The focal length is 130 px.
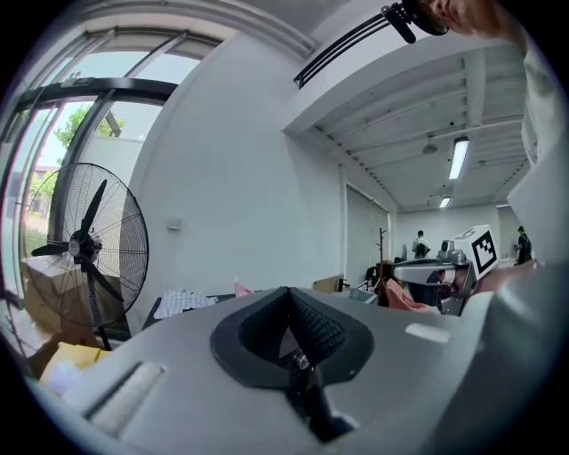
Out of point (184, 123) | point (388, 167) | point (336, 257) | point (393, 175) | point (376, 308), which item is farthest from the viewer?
point (393, 175)

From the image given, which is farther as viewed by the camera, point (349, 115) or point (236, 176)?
point (349, 115)

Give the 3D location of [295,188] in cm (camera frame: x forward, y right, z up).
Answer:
(134.7, 9.7, 37.5)

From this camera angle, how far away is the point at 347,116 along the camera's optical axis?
1.245 meters

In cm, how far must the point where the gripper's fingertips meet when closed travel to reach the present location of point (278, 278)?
113.9

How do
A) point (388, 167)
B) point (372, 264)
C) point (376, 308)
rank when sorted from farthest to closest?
point (372, 264) > point (388, 167) > point (376, 308)

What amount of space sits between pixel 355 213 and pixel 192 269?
8.807ft

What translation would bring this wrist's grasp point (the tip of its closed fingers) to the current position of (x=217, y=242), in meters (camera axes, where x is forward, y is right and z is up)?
(0.780, -0.497, -0.068)

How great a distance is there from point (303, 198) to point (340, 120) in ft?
3.630

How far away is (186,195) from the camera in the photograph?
77.7 centimetres

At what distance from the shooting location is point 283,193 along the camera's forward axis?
1.251 meters

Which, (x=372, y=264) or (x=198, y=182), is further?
(x=372, y=264)

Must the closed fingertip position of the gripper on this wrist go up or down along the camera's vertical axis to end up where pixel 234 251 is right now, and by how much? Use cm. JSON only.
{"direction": "down", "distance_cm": 14.0}

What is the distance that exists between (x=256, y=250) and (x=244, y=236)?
14.6cm

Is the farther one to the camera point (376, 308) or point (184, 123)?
point (184, 123)

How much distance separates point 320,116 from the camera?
3.473ft

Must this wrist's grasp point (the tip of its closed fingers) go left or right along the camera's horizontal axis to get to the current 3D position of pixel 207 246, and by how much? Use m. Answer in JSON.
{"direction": "left", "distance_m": 0.554}

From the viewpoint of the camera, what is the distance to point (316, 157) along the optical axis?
1.589m

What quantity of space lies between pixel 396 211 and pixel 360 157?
3.581 meters

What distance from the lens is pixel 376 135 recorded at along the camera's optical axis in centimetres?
142.0

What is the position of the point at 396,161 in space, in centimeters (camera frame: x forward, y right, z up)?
(185.1, 197.2, 114.2)

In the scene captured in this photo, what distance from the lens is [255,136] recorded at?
109.3 centimetres

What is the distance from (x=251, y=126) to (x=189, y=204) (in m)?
0.892

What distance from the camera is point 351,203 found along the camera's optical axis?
2.415 meters

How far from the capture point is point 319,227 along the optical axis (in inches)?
60.58

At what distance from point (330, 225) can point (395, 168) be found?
77.11 inches

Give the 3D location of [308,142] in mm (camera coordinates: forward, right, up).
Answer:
(1528, 288, 1047)
